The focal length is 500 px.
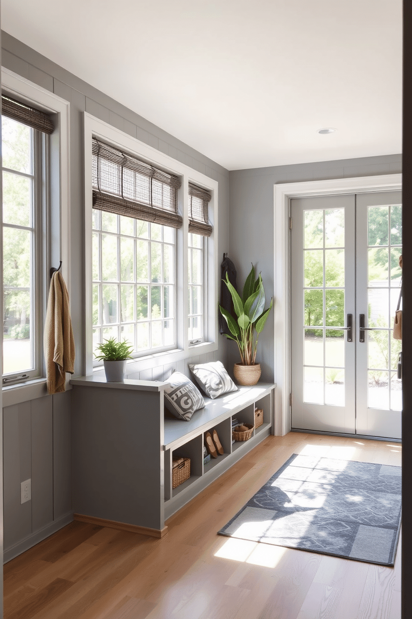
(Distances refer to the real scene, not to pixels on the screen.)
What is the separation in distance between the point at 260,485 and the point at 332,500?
51cm

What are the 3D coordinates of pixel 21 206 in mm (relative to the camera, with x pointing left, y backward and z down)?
(993, -2688, -556)

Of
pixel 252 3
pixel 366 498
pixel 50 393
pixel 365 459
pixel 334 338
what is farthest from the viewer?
pixel 334 338

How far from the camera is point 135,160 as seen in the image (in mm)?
3584

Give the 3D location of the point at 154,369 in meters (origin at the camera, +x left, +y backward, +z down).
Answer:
(0.39, -3.76, 0.45)

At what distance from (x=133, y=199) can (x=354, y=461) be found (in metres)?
2.72

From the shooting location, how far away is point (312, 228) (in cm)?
496

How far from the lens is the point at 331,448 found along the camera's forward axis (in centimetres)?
446

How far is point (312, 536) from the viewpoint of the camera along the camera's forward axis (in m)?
2.79

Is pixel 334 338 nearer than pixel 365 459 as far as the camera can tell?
No

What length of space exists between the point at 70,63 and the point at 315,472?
322 cm

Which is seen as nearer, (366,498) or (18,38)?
(18,38)

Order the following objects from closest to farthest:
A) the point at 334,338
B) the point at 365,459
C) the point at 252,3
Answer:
1. the point at 252,3
2. the point at 365,459
3. the point at 334,338

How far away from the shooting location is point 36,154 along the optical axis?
277 centimetres

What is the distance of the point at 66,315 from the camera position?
272 centimetres

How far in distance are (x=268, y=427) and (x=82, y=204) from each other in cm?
287

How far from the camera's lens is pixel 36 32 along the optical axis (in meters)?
2.41

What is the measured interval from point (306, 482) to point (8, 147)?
9.54ft

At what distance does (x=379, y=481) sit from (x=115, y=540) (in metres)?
1.97

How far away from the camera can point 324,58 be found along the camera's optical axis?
2678mm

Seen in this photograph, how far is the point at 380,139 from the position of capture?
4.10 metres

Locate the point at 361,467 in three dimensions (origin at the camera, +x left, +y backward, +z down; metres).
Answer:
(-1.22, -3.93, 1.24)
